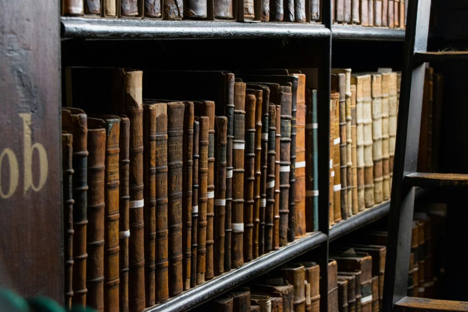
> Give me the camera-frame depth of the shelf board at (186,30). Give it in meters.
I'd estimate 1.862 meters.
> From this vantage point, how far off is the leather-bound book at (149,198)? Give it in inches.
I'd say 72.6 inches.
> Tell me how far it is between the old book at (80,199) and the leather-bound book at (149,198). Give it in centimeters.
That's roughly 20.3 centimeters.
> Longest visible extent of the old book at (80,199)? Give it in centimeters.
Roughly 31.3 centimeters at its longest.
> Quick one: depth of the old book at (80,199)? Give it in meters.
Depth: 1.664 meters.
